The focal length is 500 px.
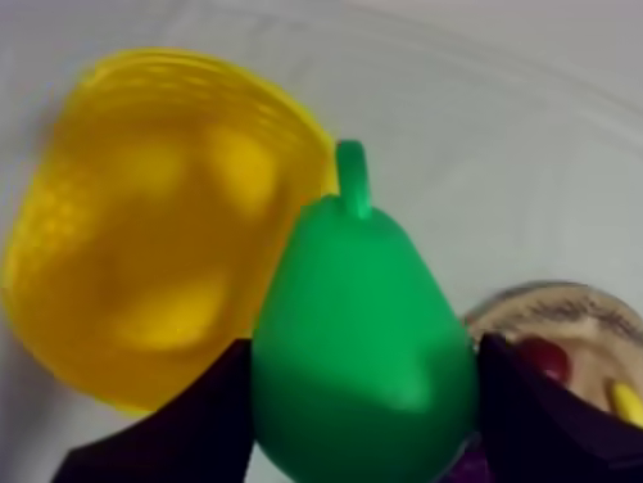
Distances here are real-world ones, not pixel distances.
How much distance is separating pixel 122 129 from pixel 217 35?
139mm

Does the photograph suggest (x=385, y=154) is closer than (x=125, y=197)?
No

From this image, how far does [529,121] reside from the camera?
17.97 inches

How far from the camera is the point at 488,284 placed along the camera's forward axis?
43.1 centimetres

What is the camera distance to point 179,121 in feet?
1.286

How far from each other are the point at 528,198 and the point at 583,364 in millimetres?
173

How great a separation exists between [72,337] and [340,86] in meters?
0.312

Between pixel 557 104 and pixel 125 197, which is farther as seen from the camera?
pixel 557 104

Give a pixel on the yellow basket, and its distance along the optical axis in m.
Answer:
(58, 219), 0.330 m

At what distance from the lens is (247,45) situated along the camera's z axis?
0.436 m

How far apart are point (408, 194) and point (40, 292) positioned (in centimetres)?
31.4

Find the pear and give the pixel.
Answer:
(361, 335)

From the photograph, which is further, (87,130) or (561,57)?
(561,57)

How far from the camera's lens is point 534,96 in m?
0.460

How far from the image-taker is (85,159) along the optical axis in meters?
0.342

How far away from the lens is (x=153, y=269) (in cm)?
39.2

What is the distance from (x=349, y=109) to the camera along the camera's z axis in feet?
1.440

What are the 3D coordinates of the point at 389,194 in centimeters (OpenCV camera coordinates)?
(6.0, -4.1, 43.4)

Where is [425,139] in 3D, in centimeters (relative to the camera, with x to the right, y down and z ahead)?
(9.5, -9.4, 44.3)
